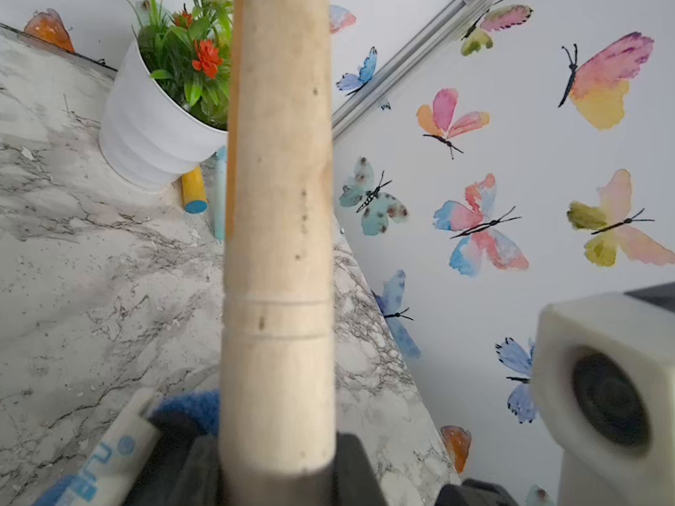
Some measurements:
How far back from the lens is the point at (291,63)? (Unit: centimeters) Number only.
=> 6.7
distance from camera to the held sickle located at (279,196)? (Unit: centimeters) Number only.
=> 6.7
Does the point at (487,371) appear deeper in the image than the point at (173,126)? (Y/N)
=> Y
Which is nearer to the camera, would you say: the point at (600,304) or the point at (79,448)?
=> point at (600,304)
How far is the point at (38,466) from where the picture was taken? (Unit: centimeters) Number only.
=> 24.1
